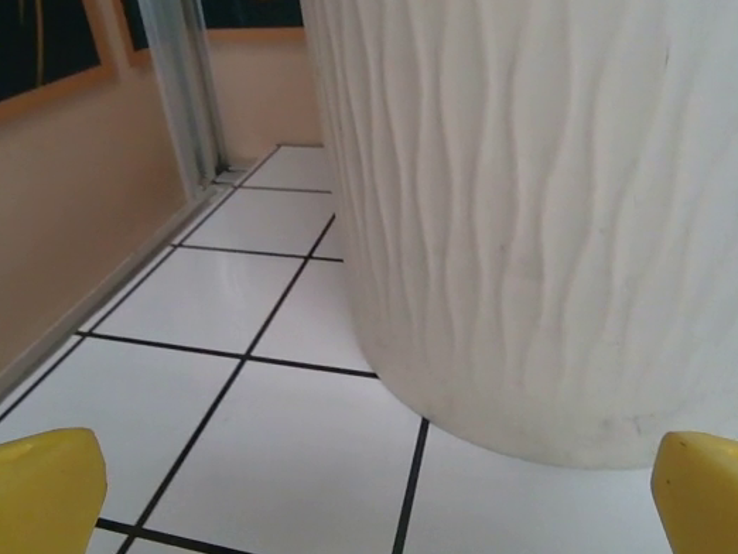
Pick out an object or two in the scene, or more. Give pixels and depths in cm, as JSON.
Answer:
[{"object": "corner post", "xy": [176, 54], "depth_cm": 48.7}]

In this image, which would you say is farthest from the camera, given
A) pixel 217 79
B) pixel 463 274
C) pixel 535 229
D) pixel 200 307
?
pixel 217 79

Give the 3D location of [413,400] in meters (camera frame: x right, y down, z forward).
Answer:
(0.020, 0.055, 0.253)

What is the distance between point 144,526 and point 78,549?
0.144 metres

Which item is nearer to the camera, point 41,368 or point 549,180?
point 549,180

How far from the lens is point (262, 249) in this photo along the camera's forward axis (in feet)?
1.277

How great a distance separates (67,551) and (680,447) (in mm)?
96

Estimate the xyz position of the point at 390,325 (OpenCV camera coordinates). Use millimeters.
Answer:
(9, 21, 239)

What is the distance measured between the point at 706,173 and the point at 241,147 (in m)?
0.489

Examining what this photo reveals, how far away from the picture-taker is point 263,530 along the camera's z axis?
21.3 centimetres

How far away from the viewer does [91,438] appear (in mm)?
93

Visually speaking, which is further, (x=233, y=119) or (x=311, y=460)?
(x=233, y=119)

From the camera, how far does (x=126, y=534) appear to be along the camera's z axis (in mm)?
215

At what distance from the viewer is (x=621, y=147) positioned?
142 millimetres

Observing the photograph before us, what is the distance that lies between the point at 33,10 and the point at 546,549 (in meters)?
0.433

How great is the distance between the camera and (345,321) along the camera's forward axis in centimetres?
31.6

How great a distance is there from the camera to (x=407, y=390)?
25.4 cm

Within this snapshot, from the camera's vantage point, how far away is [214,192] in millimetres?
514
